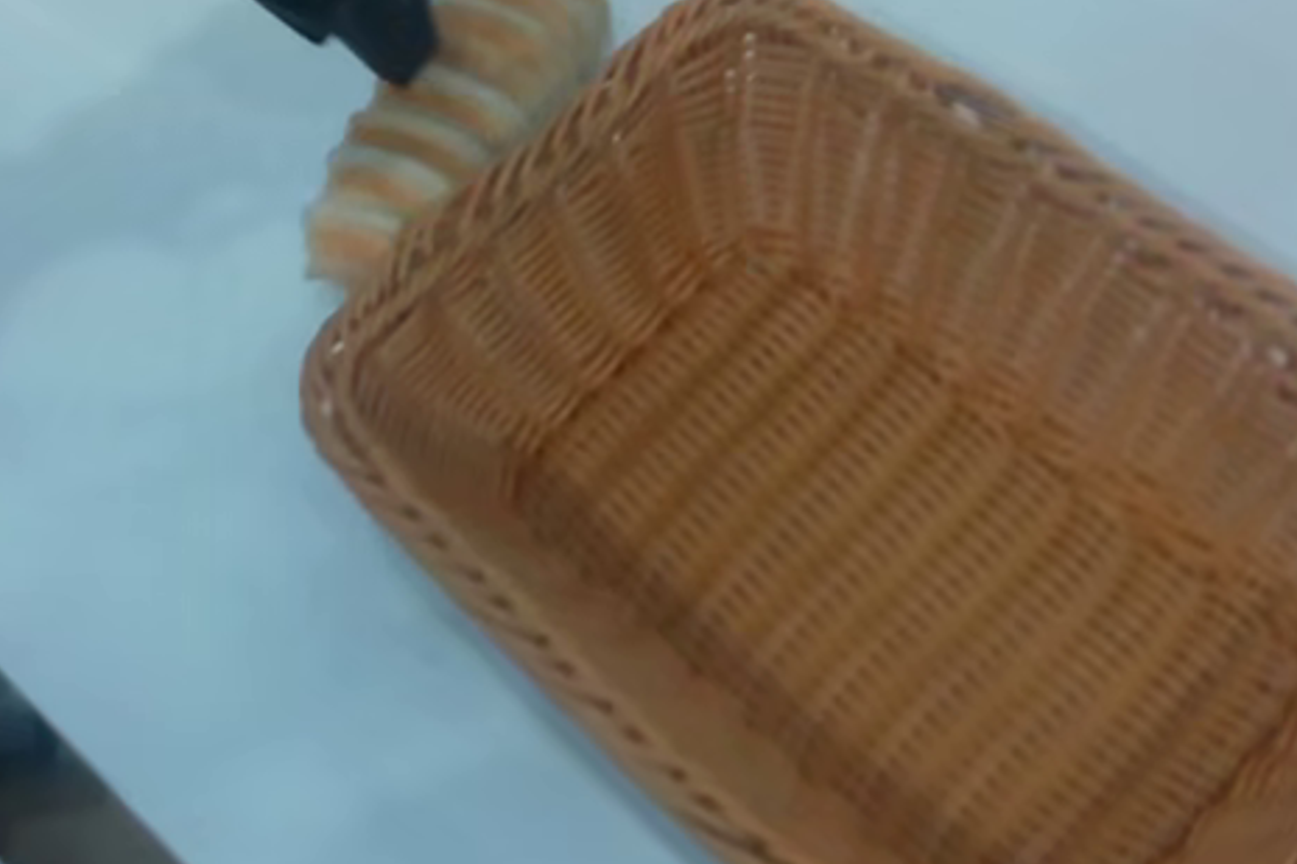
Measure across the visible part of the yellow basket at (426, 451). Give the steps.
Actual size ≈ 20.5 cm
Opposite edges: (669, 808), (1177, 216)
Size in pixels = √((1177 - 669)² + (808 - 216)²) = 780 px
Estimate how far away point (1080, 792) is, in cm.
46.9
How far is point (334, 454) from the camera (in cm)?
46.0
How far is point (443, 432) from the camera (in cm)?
51.2
